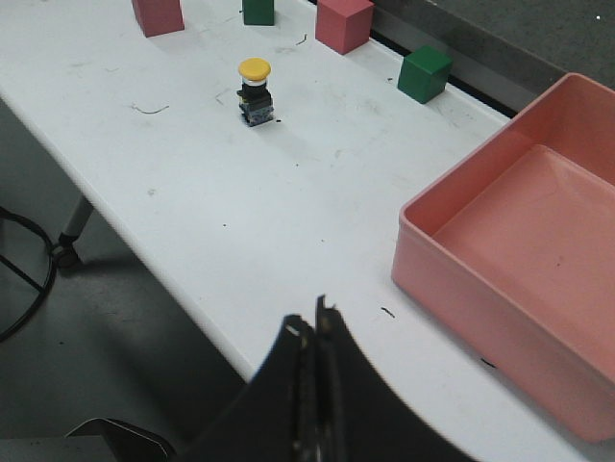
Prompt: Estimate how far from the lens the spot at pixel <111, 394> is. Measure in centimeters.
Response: Depth: 110.4 cm.

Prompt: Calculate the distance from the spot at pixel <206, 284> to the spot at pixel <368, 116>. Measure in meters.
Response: The distance is about 0.317 m.

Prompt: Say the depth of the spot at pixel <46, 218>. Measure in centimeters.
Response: That's 139.1 cm.

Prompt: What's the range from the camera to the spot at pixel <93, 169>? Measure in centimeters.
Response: The spot at pixel <93, 169> sits about 54.9 cm away.

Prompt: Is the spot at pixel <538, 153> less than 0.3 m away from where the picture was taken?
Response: no

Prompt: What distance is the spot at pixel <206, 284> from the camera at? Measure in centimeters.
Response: I'd estimate 46.9 cm.

